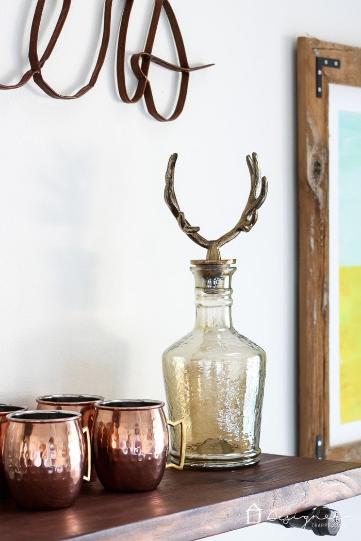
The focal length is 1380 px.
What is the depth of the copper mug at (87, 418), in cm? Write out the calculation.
Edge pixels: (90, 395), (90, 481)
Physical size ~ 9.4 cm
Size in the image = 481 - 395 = 86 px
Depth = focal length * physical size / size in the image = 1380 * 9.4 / 86 = 150.8 cm
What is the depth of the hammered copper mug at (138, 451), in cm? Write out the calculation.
Edge pixels: (91, 445), (185, 445)
Physical size ~ 9.8 cm
Size in the image = 185 - 91 = 94 px
Depth = focal length * physical size / size in the image = 1380 * 9.8 / 94 = 143.9 cm
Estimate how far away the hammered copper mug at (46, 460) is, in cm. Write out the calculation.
Edge pixels: (46, 410), (46, 510)
Physical size ~ 10.0 cm
Size in the image = 510 - 410 = 100 px
Depth = focal length * physical size / size in the image = 1380 * 10.0 / 100 = 138.0 cm
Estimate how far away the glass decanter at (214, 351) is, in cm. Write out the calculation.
Edge pixels: (248, 154), (244, 466)
Physical size ~ 35.8 cm
Size in the image = sqrt((248 - 244)**2 + (466 - 154)**2) = 312 px
Depth = focal length * physical size / size in the image = 1380 * 35.8 / 312 = 158.3 cm
